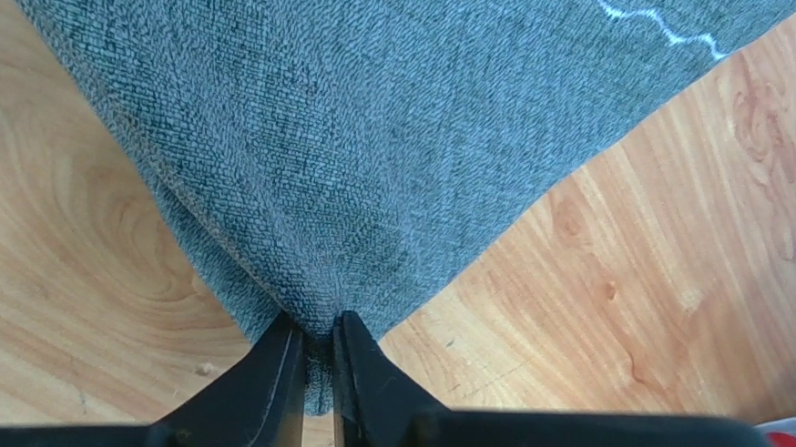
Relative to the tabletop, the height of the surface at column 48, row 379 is 0.0 cm.
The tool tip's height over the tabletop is 2.2 cm.
